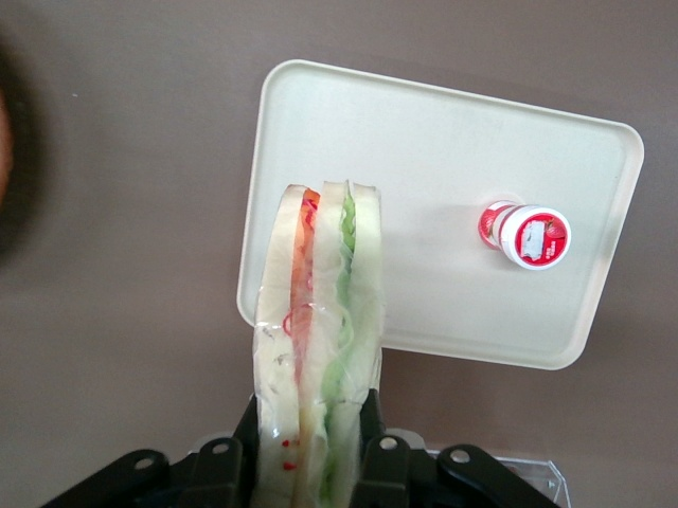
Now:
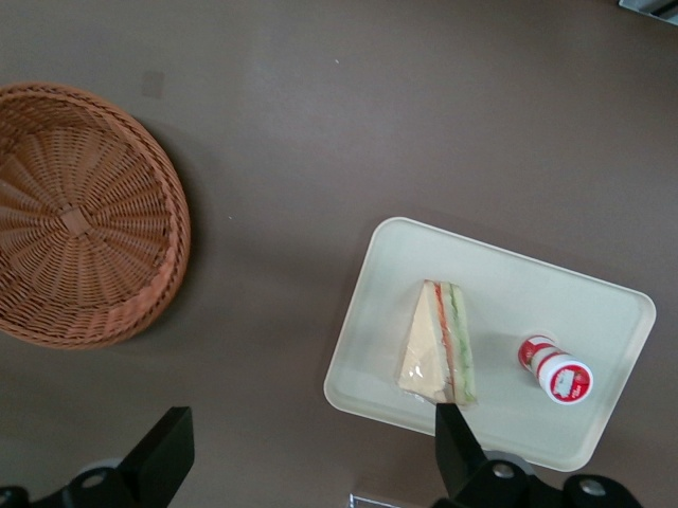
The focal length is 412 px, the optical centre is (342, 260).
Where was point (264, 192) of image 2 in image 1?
[111, 52]
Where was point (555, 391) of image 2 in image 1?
[523, 252]
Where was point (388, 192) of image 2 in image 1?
[275, 30]
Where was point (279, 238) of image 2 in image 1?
[144, 115]
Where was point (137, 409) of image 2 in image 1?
[13, 367]
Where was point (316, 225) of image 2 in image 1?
[189, 91]
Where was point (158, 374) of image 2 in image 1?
[29, 318]
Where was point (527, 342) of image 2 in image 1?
[486, 210]
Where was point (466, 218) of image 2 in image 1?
[384, 53]
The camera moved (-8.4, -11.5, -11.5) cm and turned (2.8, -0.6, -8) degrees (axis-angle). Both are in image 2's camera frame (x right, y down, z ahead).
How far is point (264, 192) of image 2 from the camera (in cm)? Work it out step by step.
Same point in image 1: (111, 52)
Lens distortion: small
Corrected for the turn = (111, 52) rotated by (-2.8, 0.6, 8) degrees = (151, 49)
Parallax in y = 49 - 192 = -143 px
Pixels from centre = 49 - 260 = -211 px
Depth = (focal length * move down - pixels from centre * move ahead) / parallax = (412 * (-11.5) - (-211) * (-11.5)) / (-143) = (-4738 - 2426.5) / (-143) = -7164.5 / (-143) = 50.1 cm
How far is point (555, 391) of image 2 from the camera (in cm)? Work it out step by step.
Same point in image 1: (523, 252)
Lens distortion: small
Corrected for the turn = (523, 252) rotated by (-2.8, 0.6, 8) degrees = (526, 298)
Parallax in y = 298 - 391 = -93 px
Pixels from centre = 298 - 260 = 38 px
Depth = (focal length * move down - pixels from centre * move ahead) / parallax = (412 * (-11.5) - 38 * (-11.5)) / (-93) = (-4738 - (-437)) / (-93) = -4301 / (-93) = 46.2 cm
